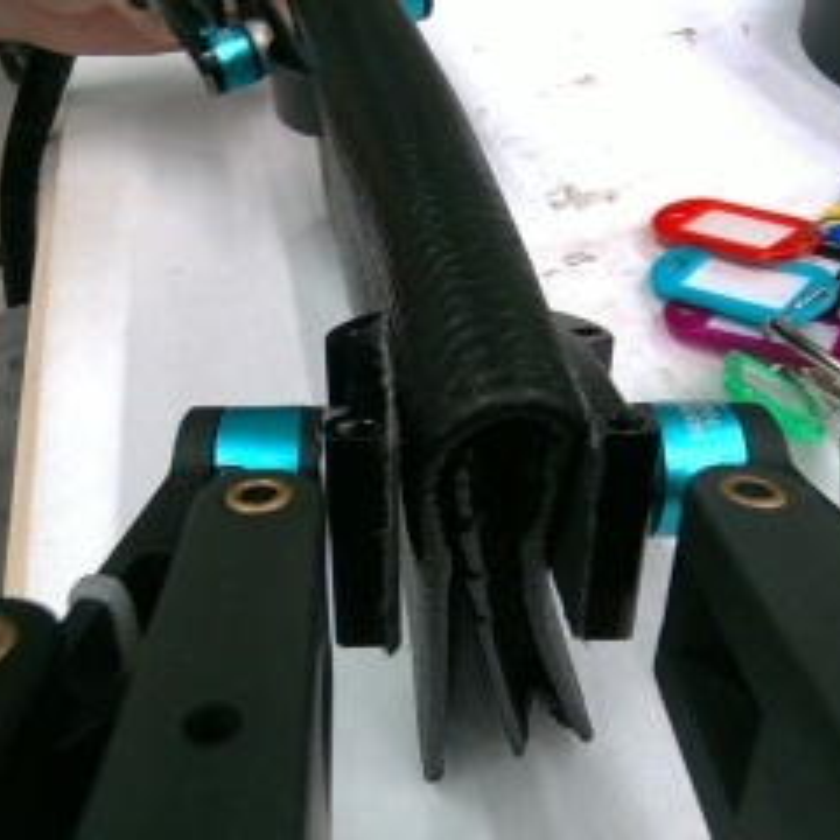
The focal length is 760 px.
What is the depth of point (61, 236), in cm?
28.0
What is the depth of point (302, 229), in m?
0.256
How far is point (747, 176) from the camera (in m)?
0.233
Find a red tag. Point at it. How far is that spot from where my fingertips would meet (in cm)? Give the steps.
Where the fingertips would meet: pixel (462, 463), depth ~ 11.2 cm
Red tag: pixel (750, 236), depth ~ 19.8 cm
Ahead = object depth - fingertip depth = 19.8 - 11.2 = 8.6 cm
Right of the fingertips ~ 8.2 cm
Down from the fingertips ~ -5.4 cm
Straight-line distance = sqrt(ahead**2 + right**2 + down**2) = sqrt(8.6**2 + 8.2**2 + (-5.4)**2) = 13.1 cm
